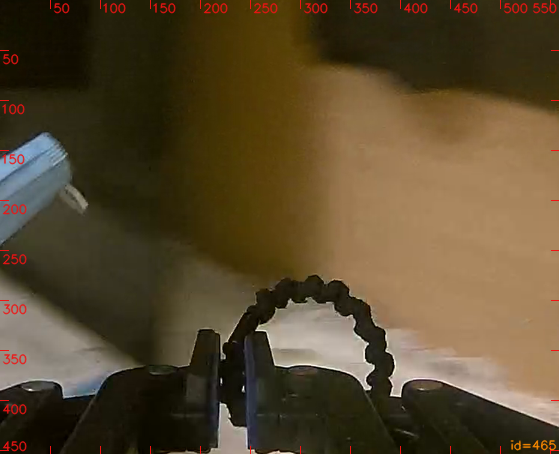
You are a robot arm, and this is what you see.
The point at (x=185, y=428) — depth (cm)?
Somewhere near 9.6 cm.
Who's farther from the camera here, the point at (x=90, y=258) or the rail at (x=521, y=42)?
Probably the point at (x=90, y=258).
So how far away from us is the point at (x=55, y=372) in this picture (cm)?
The camera is 44.0 cm from the point at (x=55, y=372).
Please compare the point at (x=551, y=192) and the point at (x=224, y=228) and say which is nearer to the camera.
The point at (x=551, y=192) is closer to the camera.
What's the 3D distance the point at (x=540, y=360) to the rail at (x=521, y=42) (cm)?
Somewhere around 24.1 cm.
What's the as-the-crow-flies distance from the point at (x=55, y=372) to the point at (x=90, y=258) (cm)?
Close to 11.8 cm.
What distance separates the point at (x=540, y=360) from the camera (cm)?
Depth: 39.4 cm.
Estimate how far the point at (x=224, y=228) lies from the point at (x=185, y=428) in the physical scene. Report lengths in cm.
About 42.0 cm apart.
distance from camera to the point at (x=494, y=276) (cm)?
39.1 cm or so.
